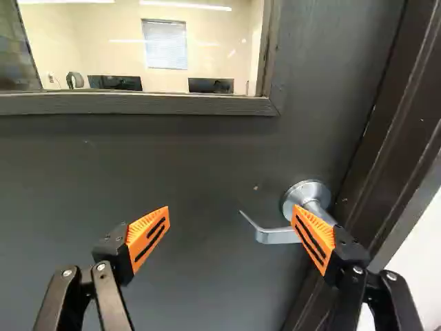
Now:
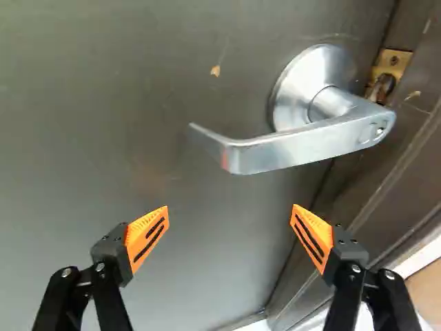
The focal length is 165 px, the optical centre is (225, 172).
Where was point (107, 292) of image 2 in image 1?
on the gripper
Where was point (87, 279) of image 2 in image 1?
on the gripper
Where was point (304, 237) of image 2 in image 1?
on the gripper
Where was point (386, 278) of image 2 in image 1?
on the gripper
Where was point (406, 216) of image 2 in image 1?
hidden
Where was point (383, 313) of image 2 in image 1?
on the gripper
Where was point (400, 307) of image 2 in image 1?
on the gripper
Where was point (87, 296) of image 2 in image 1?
on the gripper
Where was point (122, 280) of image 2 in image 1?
on the gripper
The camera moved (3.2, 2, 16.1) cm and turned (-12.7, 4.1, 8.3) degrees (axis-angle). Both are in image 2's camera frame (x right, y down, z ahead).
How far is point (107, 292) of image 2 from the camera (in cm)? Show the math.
Match in image 1: it moves with the camera, so can't triangulate
Estimated depth ≈ 9.1 cm
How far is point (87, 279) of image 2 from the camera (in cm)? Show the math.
Match in image 1: it moves with the camera, so can't triangulate
Estimated depth ≈ 10.2 cm
